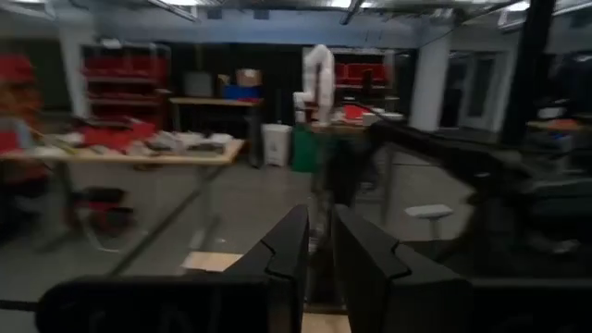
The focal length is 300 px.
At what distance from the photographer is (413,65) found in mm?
5662

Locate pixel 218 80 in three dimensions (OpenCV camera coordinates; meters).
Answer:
(-1.284, -1.431, 4.844)

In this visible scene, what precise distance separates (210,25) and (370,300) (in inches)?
233.55

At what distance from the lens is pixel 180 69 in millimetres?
4909

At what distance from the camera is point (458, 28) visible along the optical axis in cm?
551.5

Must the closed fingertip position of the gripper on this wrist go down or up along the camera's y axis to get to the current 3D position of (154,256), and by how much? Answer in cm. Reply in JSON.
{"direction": "down", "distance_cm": 70.1}

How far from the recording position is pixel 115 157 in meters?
2.225

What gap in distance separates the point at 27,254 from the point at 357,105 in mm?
3069

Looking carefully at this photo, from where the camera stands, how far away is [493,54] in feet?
18.400

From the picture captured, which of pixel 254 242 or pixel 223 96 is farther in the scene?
pixel 223 96

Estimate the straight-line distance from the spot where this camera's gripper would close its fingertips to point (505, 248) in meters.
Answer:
0.398

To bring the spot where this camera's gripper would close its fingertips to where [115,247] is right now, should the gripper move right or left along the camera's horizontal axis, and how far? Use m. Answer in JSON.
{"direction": "left", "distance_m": 1.579}

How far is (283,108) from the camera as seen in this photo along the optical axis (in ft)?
16.469

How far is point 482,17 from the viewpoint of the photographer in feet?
17.890

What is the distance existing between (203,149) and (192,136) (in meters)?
0.395

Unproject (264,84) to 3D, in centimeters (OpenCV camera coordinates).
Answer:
(-56.2, -140.1, 496.0)

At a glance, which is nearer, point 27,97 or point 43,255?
point 43,255

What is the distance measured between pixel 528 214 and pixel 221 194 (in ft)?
11.730

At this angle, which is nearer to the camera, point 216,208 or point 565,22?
point 216,208

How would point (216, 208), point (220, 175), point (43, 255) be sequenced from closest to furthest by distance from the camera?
point (43, 255)
point (216, 208)
point (220, 175)

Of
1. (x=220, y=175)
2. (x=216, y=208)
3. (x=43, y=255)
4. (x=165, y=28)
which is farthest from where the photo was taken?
(x=165, y=28)

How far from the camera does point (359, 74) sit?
12.462 feet

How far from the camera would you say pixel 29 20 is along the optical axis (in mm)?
4984

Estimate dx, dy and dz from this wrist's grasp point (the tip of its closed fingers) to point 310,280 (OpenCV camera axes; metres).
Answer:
(0.020, 0.252, 0.617)

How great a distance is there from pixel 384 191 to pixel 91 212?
2739mm

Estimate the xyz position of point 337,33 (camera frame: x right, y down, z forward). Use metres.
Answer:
(0.707, -2.443, 5.382)

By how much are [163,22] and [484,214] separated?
19.872ft
